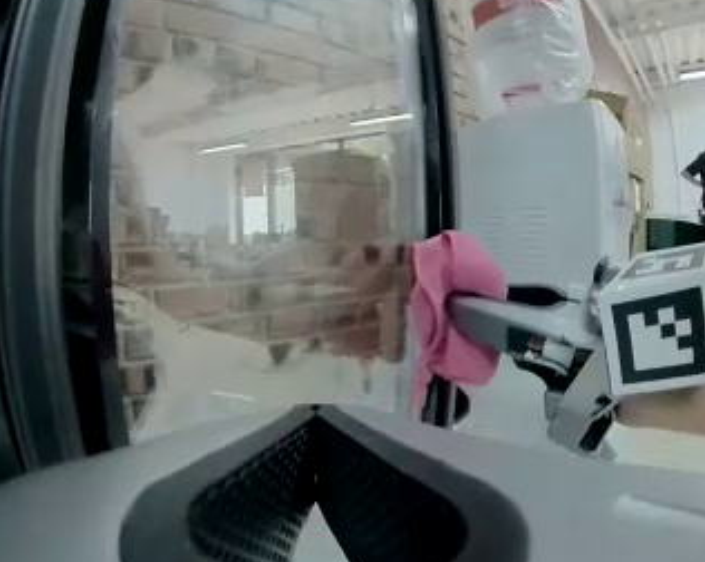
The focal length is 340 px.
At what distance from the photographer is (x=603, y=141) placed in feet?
1.532

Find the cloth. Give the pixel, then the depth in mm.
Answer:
[480, 266], 269 mm

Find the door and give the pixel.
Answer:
(250, 197)

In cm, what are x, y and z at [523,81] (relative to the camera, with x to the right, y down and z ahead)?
(33.9, -37.5, 55.4)

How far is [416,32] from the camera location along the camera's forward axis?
317 millimetres

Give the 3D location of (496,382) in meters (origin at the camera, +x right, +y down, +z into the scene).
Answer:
(0.284, 0.202, 0.642)

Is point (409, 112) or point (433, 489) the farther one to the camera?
point (409, 112)

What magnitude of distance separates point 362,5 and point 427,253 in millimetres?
242

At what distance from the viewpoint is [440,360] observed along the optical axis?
298mm

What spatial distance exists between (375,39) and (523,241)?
0.449 meters

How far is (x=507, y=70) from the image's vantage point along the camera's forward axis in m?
0.569

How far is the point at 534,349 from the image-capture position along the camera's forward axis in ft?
0.744

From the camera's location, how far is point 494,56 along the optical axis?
1.901 feet

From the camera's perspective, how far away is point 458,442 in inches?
3.26

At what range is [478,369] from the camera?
291mm

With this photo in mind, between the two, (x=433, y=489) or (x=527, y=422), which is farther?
(x=527, y=422)

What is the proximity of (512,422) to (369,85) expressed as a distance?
2.112 ft

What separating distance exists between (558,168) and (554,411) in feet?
1.448

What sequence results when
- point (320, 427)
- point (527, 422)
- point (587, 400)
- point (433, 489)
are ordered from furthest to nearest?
point (527, 422), point (587, 400), point (320, 427), point (433, 489)
